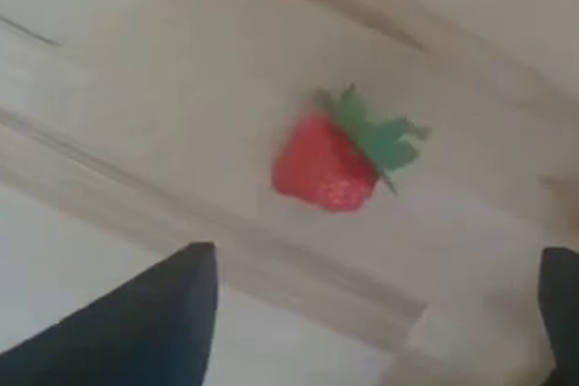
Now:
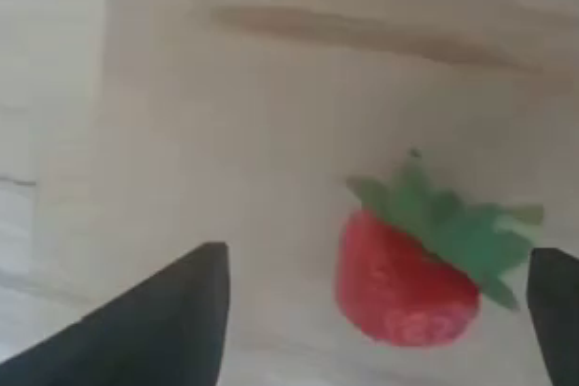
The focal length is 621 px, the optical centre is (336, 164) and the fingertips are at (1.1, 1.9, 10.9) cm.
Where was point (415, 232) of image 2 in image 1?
[351, 132]
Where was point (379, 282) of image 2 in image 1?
[320, 160]
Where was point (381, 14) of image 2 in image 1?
out of view
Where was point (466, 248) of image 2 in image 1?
[379, 149]
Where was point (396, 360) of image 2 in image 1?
[296, 229]
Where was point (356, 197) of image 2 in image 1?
[314, 104]
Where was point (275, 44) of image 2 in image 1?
out of view
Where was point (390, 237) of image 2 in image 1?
[333, 133]
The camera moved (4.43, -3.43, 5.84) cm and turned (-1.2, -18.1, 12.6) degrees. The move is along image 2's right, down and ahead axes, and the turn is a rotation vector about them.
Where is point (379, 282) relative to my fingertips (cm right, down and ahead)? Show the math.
Same point in image 1: (320, 160)
Lens distortion: small
Without the rotation = (320, 160) rotated by (1.2, 18.1, -12.6) degrees = (518, 128)
Shift in y = 128 - 282 = -154 px
Pixels from centre = 128 - 164 = -36 px
Depth = (focal length * move down - pixels from centre * move ahead) / shift = (621 * (-3.43) - (-36) * 5.84) / (-154) = (-2130.03 - (-210.24)) / (-154) = -1919.79 / (-154) = 12.5 cm
Right of the camera = (x - centre x) * depth / focal length = (379 - 336) * 12.5 / 621 = 0.9 cm
Down from the camera = (y - centre y) * depth / focal length = (282 - 164) * 12.5 / 621 = 2.4 cm
From the fingertips = (right, down, depth) - fingertips = (0.9, 2.4, 12.5) - (1.1, 1.9, 10.9) = (-0.2, 0.5, 1.6) cm
Between the fingers? maybe
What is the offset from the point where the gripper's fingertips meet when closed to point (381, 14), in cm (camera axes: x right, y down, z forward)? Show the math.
Same point in image 1: out of view, so can't triangulate
Estimated depth ≈ 13.0 cm
Right of the camera = (x - centre x) * depth / focal length = (381 - 336) * 13.0 / 621 = 0.9 cm
Down from the camera = (y - centre y) * depth / focal length = (14 - 164) * 13.0 / 621 = -3.1 cm
From the fingertips = (right, down, depth) - fingertips = (0.9, -3.1, 13.0) - (1.1, 1.9, 10.9) = (-0.2, -5.0, 2.1) cm
Between the fingers? no
